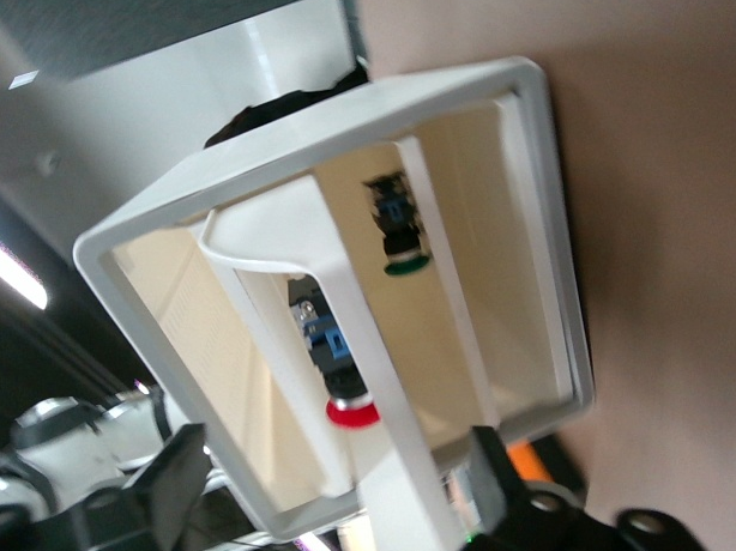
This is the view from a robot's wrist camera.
Q: Depth estimate for pixel x=617, y=433, please. Report lengths in inches. Roughly is fine. Leave out the unit.
A: 14
Q: Depth estimate for pixel x=724, y=302, please. Report lengths in inches. Roughly is fine. Leave out the unit.
A: 8
Q: Depth estimate for pixel x=440, y=442, please. Report lengths in inches. Roughly is fine. Leave out the unit.
A: 16
Q: Depth estimate for pixel x=598, y=297, please. Report lengths in inches. Roughly is fine. Leave out the unit.
A: 13
Q: Depth estimate for pixel x=433, y=67, please. Report lengths in inches. Roughly is fine. Leave out the unit.
A: 18
Q: Depth estimate for pixel x=671, y=365, please. Report lengths in inches. Roughly is fine. Leave out the unit.
A: 10
Q: Please give distance of pixel x=598, y=297 from pixel x=487, y=67. Report lengths in inches. Roughly is fine. Leave out the unit.
A: 7
Q: In this picture, how far from the camera is pixel x=487, y=67? Report lengths in inches. Roughly is fine. Leave out the unit.
A: 11
